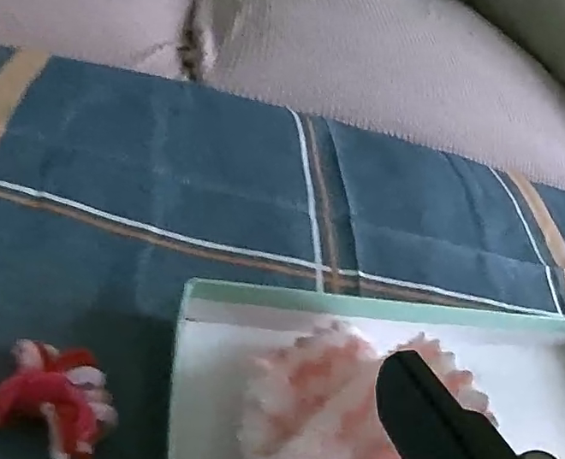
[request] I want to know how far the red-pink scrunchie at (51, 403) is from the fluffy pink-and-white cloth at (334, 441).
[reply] They're about 106 millimetres apart.
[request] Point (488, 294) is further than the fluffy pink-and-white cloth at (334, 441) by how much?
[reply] Depth difference is 146 millimetres.
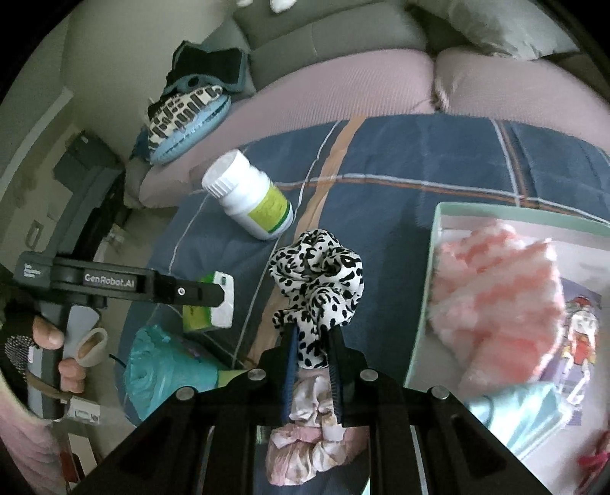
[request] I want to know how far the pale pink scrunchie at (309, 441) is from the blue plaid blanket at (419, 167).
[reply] They're about 258 millimetres apart.
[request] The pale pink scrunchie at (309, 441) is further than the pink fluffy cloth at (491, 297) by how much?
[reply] Depth difference is 33 millimetres.
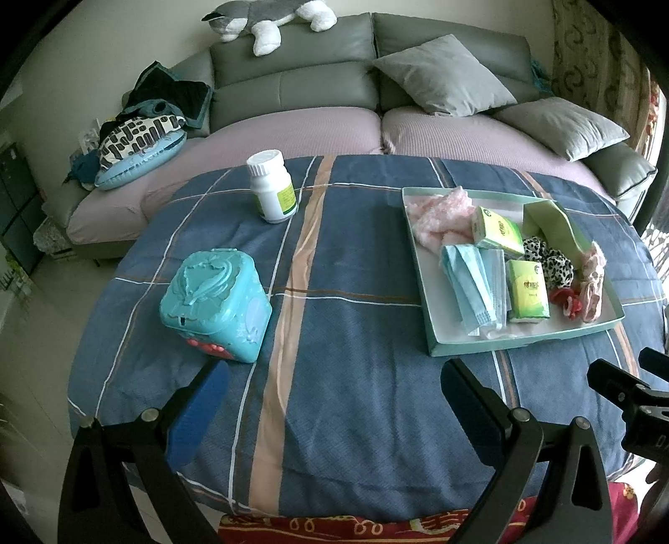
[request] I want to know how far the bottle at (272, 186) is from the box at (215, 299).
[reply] They're about 202 millimetres apart.
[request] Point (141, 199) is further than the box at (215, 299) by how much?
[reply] Depth difference is 482 millimetres.
